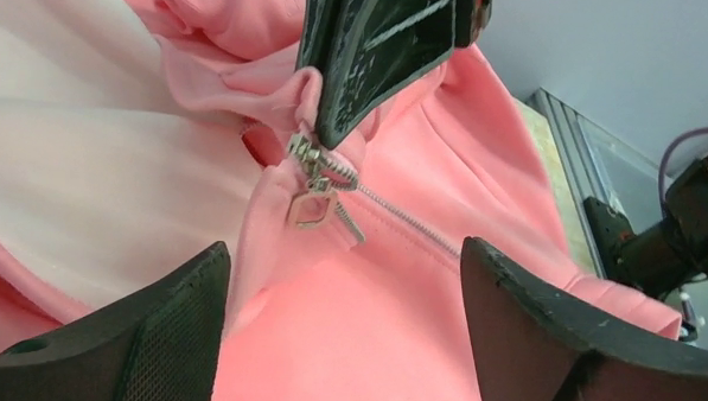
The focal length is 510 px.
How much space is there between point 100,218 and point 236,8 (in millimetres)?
183

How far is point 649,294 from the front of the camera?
1.706 feet

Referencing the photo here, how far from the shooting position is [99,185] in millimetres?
231

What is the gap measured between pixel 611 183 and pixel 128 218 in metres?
0.633

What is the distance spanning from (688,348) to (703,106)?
0.853 meters

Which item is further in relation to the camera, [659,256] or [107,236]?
[659,256]

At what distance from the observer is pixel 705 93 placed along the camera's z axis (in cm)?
74.8

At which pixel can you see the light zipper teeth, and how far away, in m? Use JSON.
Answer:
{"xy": [407, 220], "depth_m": 0.344}

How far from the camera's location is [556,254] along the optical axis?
428 millimetres

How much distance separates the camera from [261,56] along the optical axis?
36.4cm

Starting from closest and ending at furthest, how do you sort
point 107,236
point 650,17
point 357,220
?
point 107,236 → point 357,220 → point 650,17

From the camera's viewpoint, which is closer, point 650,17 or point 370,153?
point 370,153

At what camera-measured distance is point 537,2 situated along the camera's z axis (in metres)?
0.666

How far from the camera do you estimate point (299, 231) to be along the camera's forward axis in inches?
7.36

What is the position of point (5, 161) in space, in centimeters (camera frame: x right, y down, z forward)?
(-14.9, -1.6, 21.5)

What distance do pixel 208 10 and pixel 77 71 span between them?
0.301 feet

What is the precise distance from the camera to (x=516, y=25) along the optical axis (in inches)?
27.10

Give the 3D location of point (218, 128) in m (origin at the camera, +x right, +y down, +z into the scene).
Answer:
(-0.075, -0.040, 0.280)
